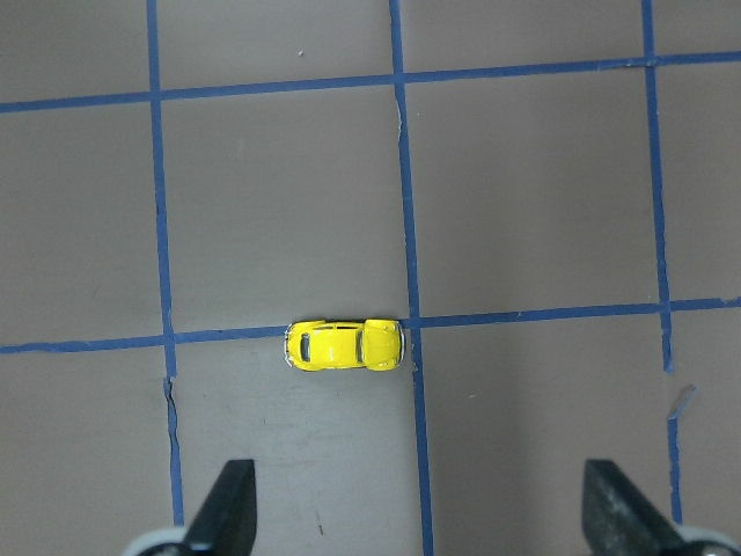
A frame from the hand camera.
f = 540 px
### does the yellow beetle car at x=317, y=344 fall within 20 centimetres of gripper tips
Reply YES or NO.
NO

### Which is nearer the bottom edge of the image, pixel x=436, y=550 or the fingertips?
pixel x=436, y=550

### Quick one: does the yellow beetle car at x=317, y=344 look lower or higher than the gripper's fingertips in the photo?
higher

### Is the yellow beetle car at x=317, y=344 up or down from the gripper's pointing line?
down

